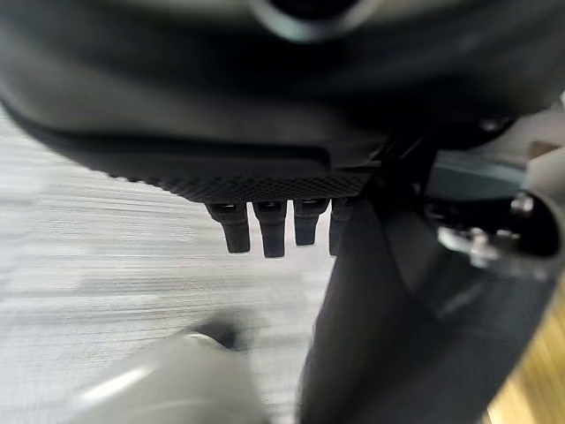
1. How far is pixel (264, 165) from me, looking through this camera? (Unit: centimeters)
approximately 6.7 cm
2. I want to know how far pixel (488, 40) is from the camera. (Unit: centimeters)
approximately 4.3 cm
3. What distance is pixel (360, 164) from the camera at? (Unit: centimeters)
approximately 6.9 cm
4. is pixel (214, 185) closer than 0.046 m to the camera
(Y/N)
N
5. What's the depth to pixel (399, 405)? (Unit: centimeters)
approximately 6.2 cm
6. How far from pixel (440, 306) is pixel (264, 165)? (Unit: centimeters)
approximately 5.0 cm
